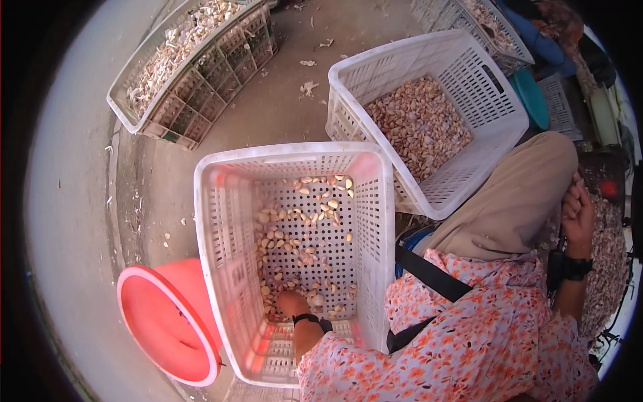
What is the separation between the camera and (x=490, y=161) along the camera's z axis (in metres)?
0.375

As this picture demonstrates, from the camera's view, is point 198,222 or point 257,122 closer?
point 198,222

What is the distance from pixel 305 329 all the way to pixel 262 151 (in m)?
0.390

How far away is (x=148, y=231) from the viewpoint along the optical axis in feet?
2.002

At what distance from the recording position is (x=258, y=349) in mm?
478

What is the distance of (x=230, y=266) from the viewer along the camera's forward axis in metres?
0.418

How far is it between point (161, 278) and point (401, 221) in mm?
713

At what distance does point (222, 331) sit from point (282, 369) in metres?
0.204

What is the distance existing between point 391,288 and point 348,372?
17.4 centimetres

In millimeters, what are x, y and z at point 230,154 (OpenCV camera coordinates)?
(-185, -101, 322)

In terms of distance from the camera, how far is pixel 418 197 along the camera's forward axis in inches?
13.43

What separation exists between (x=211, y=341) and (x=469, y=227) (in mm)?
547

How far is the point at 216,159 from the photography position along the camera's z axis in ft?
1.044

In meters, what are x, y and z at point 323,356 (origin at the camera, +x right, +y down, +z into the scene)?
(-0.017, 0.218, 0.254)

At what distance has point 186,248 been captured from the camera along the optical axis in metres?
0.627

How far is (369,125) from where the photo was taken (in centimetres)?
33.1

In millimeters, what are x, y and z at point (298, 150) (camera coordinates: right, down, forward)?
(-61, -102, 326)

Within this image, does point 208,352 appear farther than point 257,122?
No

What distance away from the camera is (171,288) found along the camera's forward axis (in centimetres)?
31.5

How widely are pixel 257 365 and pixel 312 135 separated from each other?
0.709 meters

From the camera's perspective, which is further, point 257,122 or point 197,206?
point 257,122
